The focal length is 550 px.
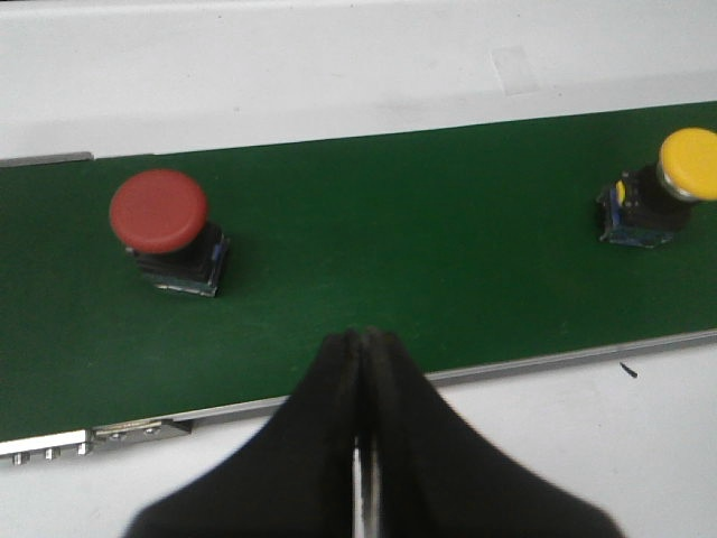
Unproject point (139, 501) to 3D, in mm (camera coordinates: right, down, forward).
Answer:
(-126, 146, 318)

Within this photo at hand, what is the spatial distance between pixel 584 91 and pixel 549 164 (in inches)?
5.95

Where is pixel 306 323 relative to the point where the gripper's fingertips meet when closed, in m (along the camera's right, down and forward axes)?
(-0.028, 0.008, 0.177)

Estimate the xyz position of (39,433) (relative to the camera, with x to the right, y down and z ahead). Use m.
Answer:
(-0.149, 0.087, 0.260)

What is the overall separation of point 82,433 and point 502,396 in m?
0.245

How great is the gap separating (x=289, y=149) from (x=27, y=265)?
0.154 metres

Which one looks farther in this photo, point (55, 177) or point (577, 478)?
point (577, 478)

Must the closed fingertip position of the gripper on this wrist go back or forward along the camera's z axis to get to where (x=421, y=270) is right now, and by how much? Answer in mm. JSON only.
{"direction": "forward", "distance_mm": 194}

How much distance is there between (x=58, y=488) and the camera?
0.317 meters

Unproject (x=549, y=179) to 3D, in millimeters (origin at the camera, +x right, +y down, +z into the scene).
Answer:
(117, -41, 341)

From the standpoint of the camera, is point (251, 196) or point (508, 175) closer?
point (251, 196)

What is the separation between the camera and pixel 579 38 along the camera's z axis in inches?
18.98

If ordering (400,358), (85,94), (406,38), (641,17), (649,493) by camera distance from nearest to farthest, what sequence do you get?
(400,358)
(649,493)
(85,94)
(406,38)
(641,17)

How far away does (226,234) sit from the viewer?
308mm

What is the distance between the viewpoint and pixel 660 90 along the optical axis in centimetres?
46.3

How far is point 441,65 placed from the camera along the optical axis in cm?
45.7

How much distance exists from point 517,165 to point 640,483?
213 mm

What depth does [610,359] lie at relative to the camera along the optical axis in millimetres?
377

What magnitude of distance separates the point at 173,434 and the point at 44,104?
25.7cm

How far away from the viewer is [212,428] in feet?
1.107

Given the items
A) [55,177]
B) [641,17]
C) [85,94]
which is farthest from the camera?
[641,17]

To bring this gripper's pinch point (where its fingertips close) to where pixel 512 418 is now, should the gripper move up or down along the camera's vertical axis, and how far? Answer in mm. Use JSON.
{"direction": "down", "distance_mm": 78}

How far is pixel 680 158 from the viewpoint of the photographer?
0.870ft

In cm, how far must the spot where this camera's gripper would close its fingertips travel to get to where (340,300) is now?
18.4

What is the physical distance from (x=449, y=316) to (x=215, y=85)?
0.260m

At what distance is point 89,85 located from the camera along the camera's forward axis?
41.4cm

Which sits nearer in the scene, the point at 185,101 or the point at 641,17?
the point at 185,101
